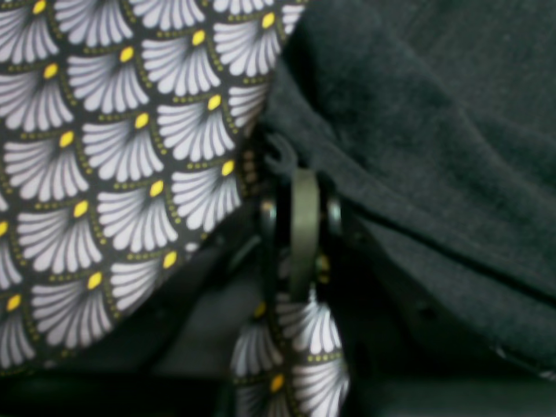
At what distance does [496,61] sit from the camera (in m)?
0.12

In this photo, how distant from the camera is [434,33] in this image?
123mm

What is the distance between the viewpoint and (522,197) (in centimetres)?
10.7

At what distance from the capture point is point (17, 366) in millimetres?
114

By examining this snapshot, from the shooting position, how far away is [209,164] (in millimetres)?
121

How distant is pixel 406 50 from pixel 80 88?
0.401ft

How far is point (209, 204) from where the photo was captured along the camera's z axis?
119mm

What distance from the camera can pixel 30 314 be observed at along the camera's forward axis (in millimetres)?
116

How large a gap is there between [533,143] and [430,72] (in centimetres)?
4.6

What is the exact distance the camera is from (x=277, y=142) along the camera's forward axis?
4.27 inches

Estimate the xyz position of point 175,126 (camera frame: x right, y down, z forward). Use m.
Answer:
(-0.039, -0.032, 0.123)

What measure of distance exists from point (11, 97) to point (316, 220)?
0.411ft

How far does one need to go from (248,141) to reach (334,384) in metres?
0.10

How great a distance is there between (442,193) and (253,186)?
0.07 m

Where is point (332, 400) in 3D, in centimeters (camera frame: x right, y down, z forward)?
(2.0, 7.1, 11.5)

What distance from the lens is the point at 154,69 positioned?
0.410 feet

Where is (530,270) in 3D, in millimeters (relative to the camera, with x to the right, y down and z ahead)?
(87, 22, 104)

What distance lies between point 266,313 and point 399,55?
0.341 ft
